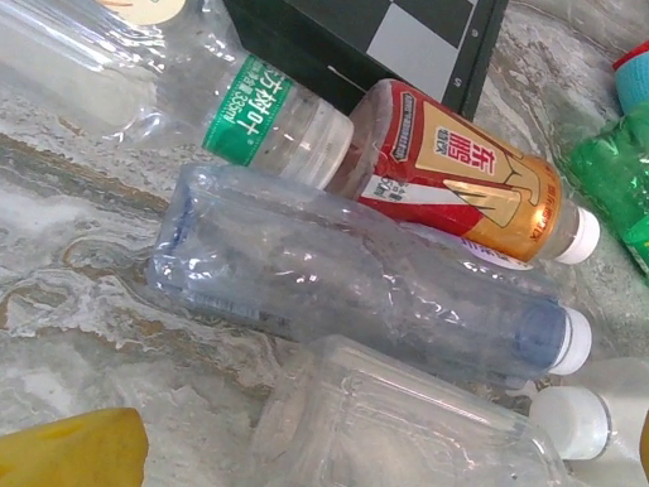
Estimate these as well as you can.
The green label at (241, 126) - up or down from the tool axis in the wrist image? up
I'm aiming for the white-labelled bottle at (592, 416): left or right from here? right
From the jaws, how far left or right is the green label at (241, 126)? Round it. left 0.05 m
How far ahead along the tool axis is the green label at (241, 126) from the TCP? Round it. 0.11 m
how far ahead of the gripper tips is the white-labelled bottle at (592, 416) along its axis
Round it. 0.09 m
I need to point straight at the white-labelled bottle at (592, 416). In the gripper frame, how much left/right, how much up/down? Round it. right 0.08 m, down 0.08 m
